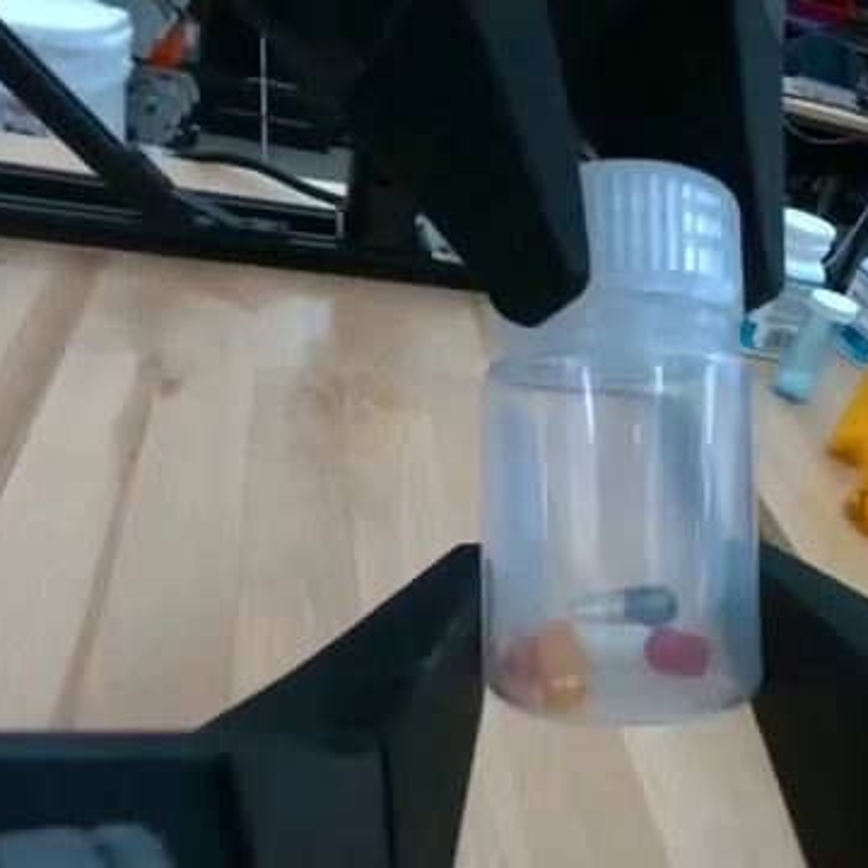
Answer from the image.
* **the medicine bottle at (616, 418) width estimate:** 3.2 centimetres
* **true length of the medicine bottle at (616, 418):** 6.2 centimetres
* **Distance (the medicine bottle at (616, 418), the white bucket at (90, 34)):** 227.2 centimetres
* **lens-to-medicine bottle at (616, 418) distance:** 8.8 centimetres
